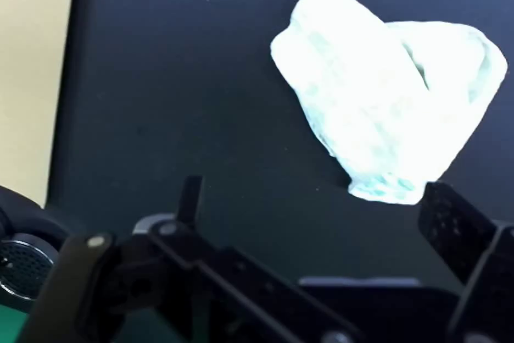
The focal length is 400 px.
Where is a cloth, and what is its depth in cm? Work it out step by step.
Position in the image: (394, 82)
Endpoints: (286, 28), (464, 143)
Size in the image = √((464 − 286)² + (143 − 28)²) = 212 px
Actual size ≈ 17.6 cm
Distance from the camera = focal length × actual size ÷ size in the image = 400 × 17.6 ÷ 212 = 33.2 cm
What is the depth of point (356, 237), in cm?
43.5
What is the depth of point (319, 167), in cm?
40.6
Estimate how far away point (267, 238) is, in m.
0.451
